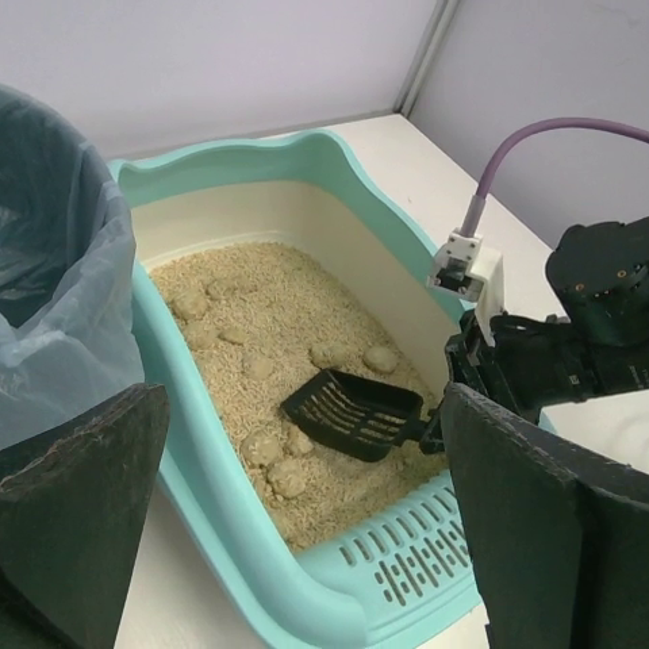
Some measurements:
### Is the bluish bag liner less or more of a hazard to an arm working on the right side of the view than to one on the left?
Less

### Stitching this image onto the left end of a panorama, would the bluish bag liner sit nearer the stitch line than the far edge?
No

